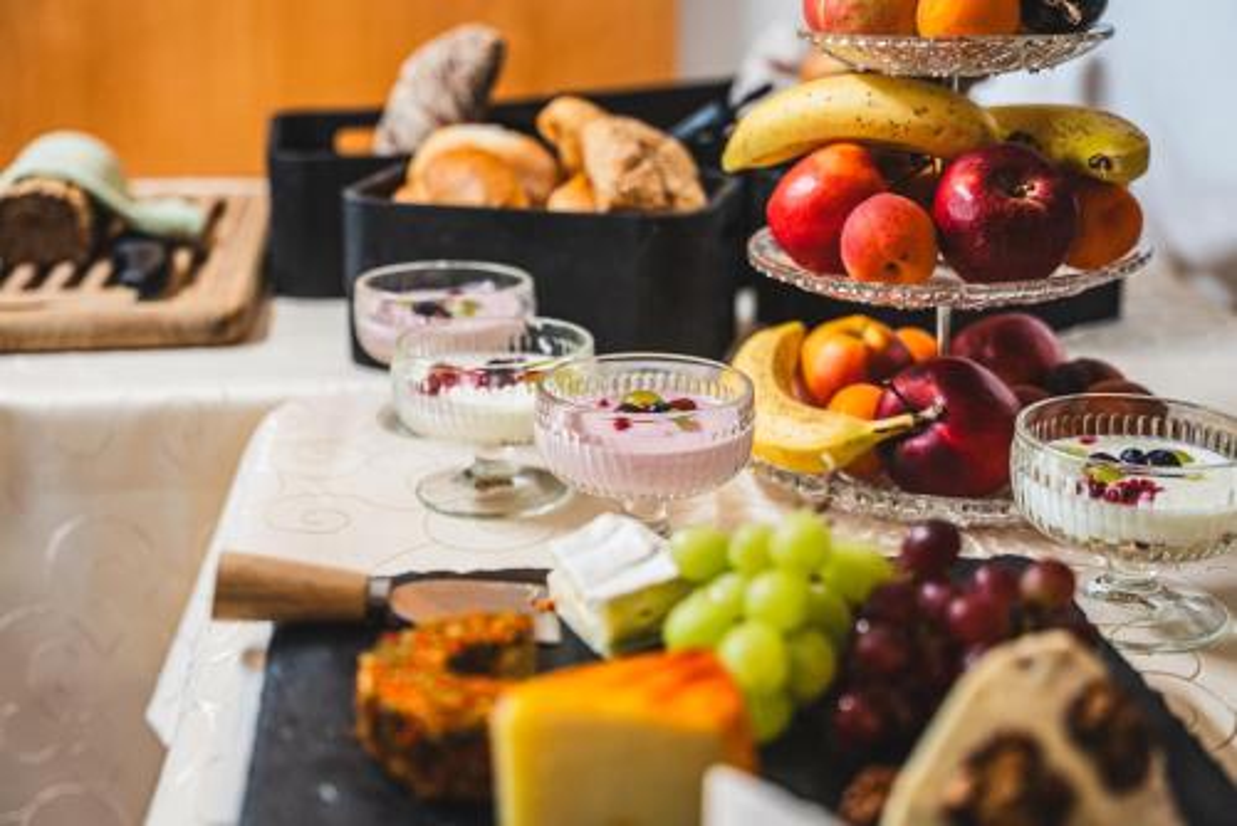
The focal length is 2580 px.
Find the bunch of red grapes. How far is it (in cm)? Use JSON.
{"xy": [936, 634], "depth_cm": 122.0}
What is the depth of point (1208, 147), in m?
2.318
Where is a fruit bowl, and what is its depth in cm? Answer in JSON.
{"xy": [936, 283], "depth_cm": 157.8}
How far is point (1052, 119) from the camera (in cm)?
163.2
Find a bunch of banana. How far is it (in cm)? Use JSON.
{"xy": [859, 119], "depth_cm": 160.1}
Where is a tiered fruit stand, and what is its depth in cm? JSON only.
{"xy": [941, 283], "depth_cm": 157.7}
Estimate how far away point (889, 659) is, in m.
1.207
